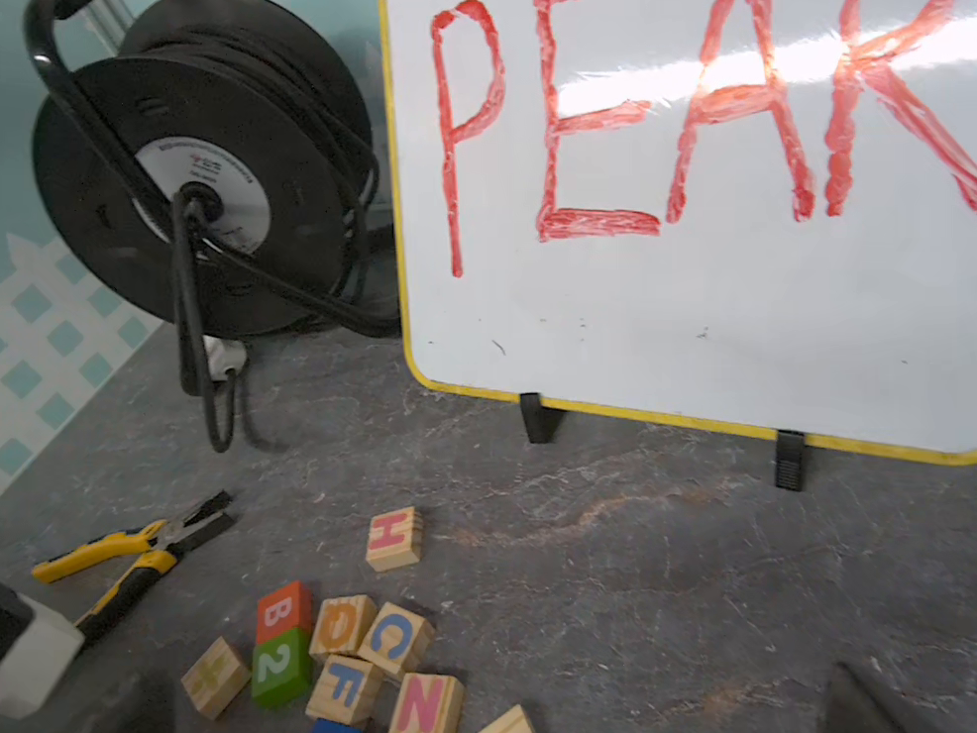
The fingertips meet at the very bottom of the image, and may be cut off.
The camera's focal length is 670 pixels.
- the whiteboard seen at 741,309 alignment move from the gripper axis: 12.5 cm to the right and 5.5 cm down
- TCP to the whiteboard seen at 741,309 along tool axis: 25.7 cm
